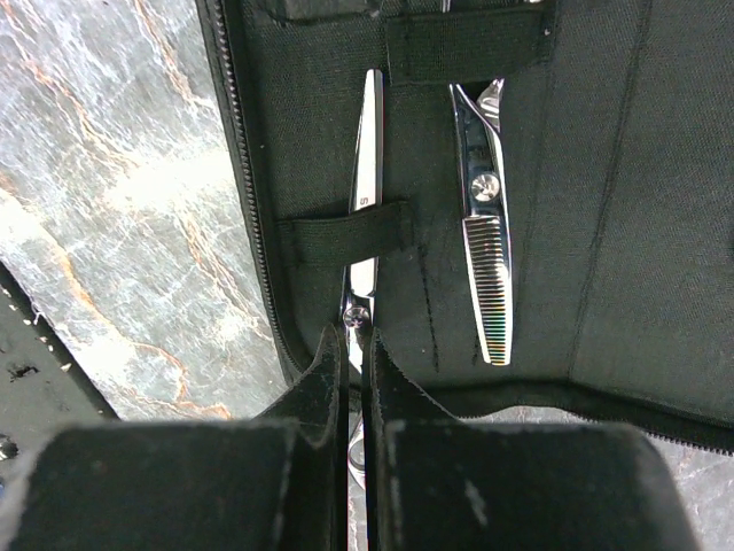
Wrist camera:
**Question:** Tell me the distance between the camera and the spot at (x=227, y=292).
**Answer:** The distance between the lens and the spot at (x=227, y=292) is 0.150m.

**Question:** Camera-to-spot at (x=707, y=302) range?
**Answer:** From where the picture was taken, the spot at (x=707, y=302) is about 0.148m away.

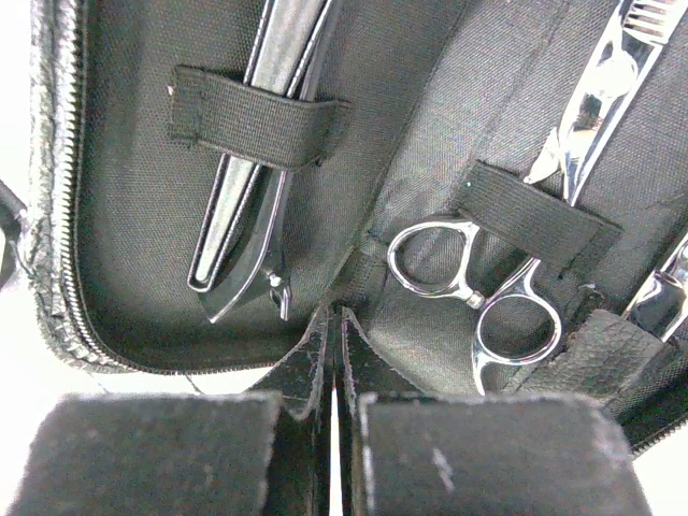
**Question:** Tell me the distance between the camera and the spot at (x=387, y=359).
**Answer:** The distance between the lens and the spot at (x=387, y=359) is 0.154m.

**Question:** Camera-to-spot at (x=516, y=128) range?
**Answer:** From where the picture was taken, the spot at (x=516, y=128) is about 0.112m away.

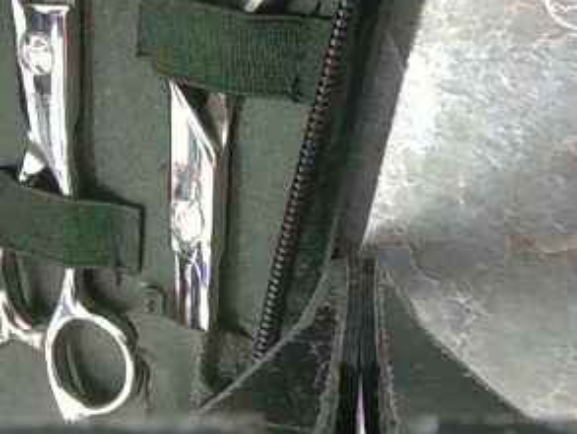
**Question:** Tell me the distance between the camera and the spot at (x=251, y=221).
**Answer:** The distance between the lens and the spot at (x=251, y=221) is 0.158m.

**Question:** Camera-to-spot at (x=174, y=93) range?
**Answer:** From where the picture was taken, the spot at (x=174, y=93) is about 0.154m away.

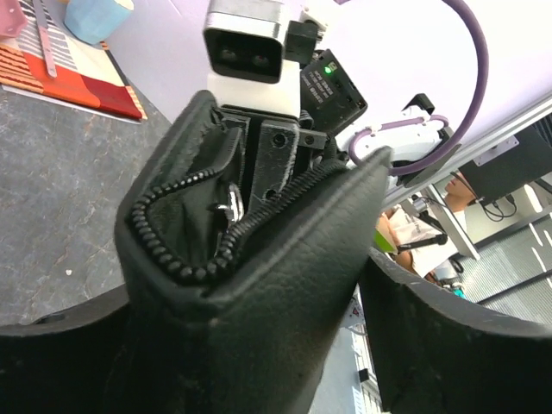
**Question:** Tell me the distance between the camera and the spot at (x=382, y=241).
**Answer:** The distance between the lens and the spot at (x=382, y=241) is 1.103m.

**Question:** Camera-to-spot at (x=289, y=134) range?
**Answer:** From where the picture was taken, the spot at (x=289, y=134) is about 0.191m away.

